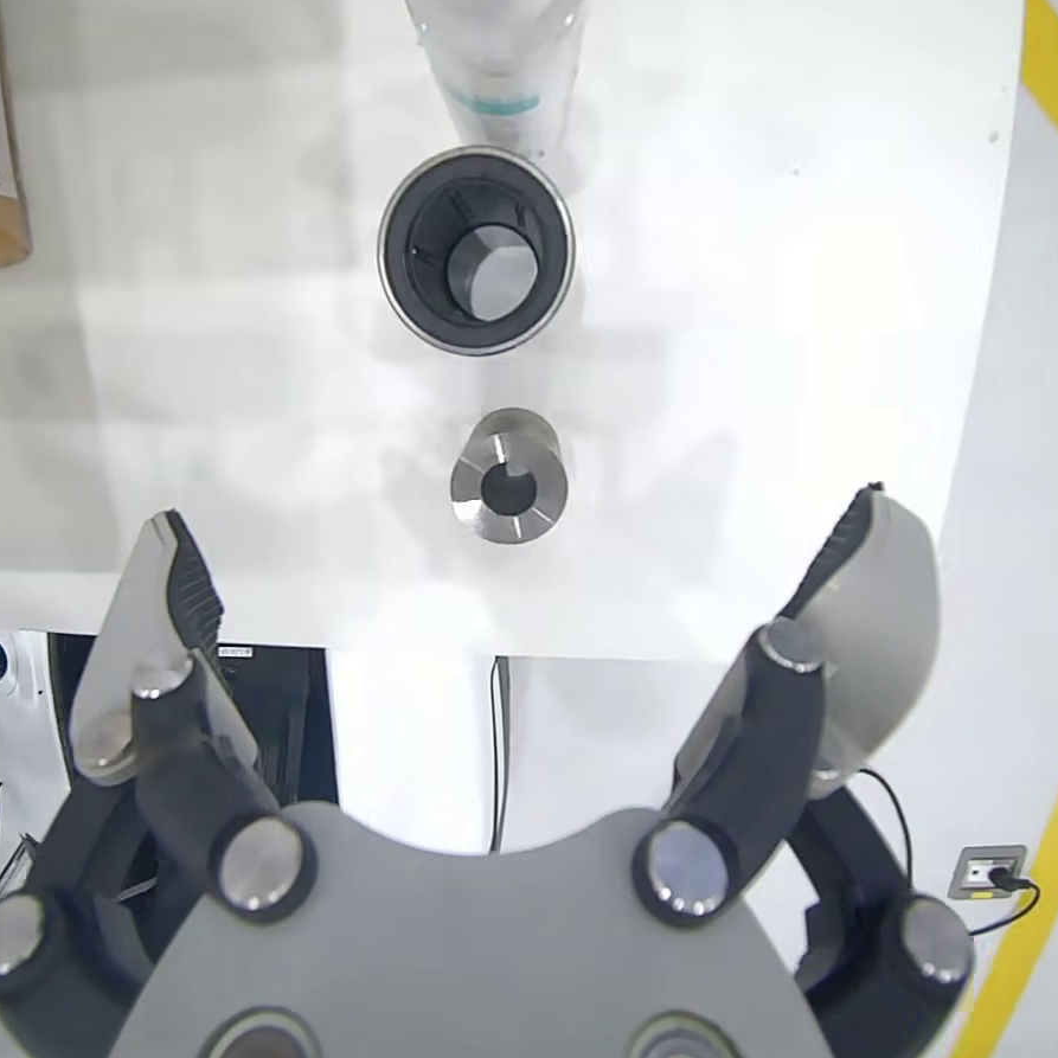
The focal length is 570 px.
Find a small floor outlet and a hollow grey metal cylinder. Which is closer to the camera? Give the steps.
Small floor outlet: at (974, 871), depth: about 90.8 cm
Hollow grey metal cylinder: at (511, 475), depth: about 18.1 cm
Comparison: 18.1 < 90.8
Answer: hollow grey metal cylinder
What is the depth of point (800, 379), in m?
0.212
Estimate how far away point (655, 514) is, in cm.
23.1
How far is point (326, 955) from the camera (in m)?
0.049
